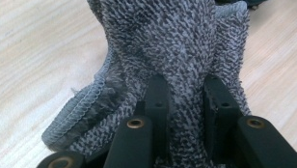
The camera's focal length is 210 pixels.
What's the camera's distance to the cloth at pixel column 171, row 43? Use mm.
78

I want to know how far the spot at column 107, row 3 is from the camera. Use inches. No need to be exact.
3

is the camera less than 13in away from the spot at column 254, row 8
yes

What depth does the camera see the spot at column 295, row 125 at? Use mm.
159

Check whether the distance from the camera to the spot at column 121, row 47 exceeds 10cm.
no

